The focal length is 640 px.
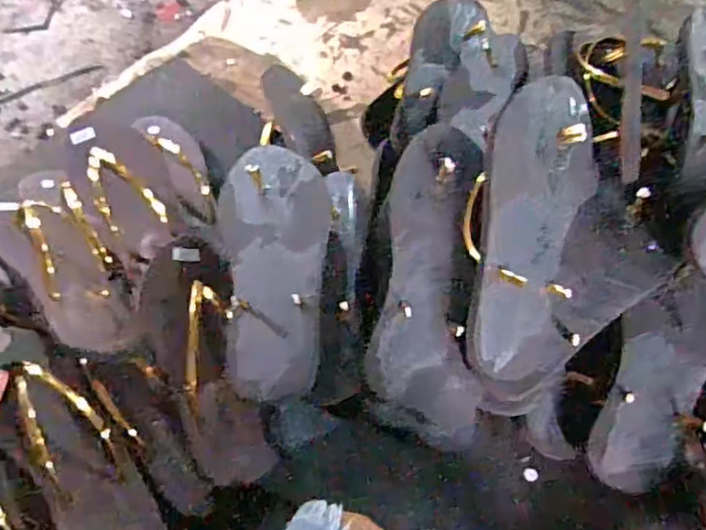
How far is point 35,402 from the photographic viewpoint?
542 millimetres

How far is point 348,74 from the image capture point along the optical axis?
874mm

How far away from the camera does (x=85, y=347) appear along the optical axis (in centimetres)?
58.2

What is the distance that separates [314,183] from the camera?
23.51 inches

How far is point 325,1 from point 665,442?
2.440ft

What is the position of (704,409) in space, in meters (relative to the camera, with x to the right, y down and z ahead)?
(0.299, 0.124, 0.510)

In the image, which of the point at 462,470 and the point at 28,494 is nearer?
the point at 28,494

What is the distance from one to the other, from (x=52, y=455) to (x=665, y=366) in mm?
526

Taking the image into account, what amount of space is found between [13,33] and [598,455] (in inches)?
37.51

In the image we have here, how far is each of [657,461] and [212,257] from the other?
18.08 inches

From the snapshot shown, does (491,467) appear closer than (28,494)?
No

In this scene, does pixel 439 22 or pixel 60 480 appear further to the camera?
pixel 439 22

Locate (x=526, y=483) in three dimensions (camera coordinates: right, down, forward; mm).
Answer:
(164, 205, 567)

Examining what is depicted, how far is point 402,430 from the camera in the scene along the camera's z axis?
589 mm

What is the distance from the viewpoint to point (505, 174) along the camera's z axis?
558mm

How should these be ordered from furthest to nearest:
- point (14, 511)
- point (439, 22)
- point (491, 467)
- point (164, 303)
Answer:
point (439, 22) > point (164, 303) > point (491, 467) > point (14, 511)

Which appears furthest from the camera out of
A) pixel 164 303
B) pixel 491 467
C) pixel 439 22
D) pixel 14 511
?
pixel 439 22

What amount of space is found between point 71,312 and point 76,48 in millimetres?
505

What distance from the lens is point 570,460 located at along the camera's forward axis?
560 millimetres

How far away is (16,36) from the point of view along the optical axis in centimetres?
96.9

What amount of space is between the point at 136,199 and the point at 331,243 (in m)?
0.232

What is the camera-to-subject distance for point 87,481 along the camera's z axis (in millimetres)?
547

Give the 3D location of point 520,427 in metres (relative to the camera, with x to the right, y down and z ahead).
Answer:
(0.159, 0.154, 0.576)
